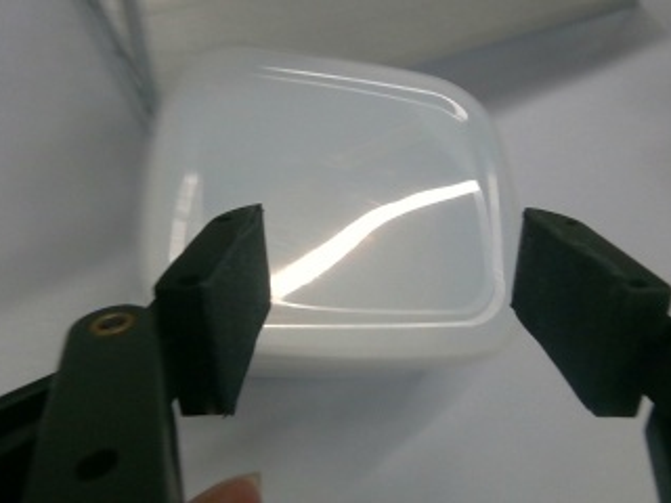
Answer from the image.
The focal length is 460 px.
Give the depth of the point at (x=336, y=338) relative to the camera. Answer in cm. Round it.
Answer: 13 cm
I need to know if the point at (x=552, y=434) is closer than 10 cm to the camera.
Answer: No
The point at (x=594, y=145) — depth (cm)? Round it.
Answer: 28 cm
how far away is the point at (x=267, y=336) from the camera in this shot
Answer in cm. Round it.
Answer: 13 cm
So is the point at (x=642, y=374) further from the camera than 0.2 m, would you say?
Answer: No
